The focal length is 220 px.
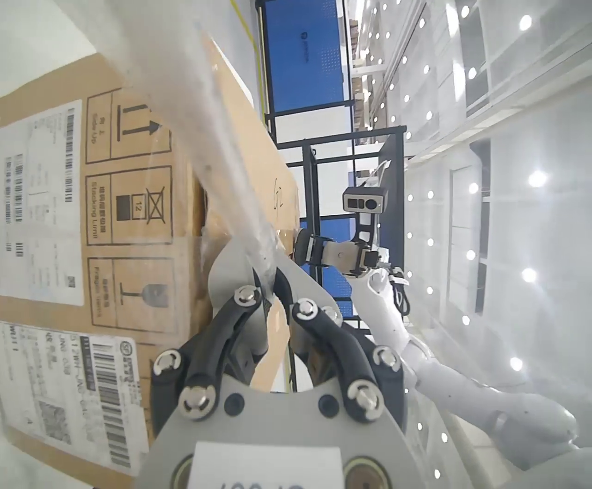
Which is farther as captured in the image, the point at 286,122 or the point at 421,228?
the point at 421,228

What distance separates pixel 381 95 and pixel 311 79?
125.80 inches

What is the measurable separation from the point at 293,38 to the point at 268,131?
1172 mm

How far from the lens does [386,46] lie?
4433 mm

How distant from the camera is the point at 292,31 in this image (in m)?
2.693

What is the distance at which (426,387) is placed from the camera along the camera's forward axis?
506mm

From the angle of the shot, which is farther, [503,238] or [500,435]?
[503,238]

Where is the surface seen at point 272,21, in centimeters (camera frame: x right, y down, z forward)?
(-14.1, -296.3, 271.8)

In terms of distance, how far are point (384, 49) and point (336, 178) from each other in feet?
12.811

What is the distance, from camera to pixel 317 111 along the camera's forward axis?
284.9 cm

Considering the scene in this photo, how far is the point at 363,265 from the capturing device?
0.326 meters

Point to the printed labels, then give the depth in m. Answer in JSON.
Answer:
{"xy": [41, 209], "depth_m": 0.108}

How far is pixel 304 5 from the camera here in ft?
8.527

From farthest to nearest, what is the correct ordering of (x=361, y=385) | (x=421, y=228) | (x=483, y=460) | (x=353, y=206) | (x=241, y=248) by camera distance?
(x=421, y=228) > (x=483, y=460) > (x=353, y=206) > (x=241, y=248) > (x=361, y=385)

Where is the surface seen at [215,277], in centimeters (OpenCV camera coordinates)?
(-3.3, 1.4, 10.9)

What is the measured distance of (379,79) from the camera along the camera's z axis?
189.91 inches

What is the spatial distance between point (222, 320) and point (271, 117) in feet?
11.217

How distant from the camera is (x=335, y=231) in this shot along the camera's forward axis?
3062mm
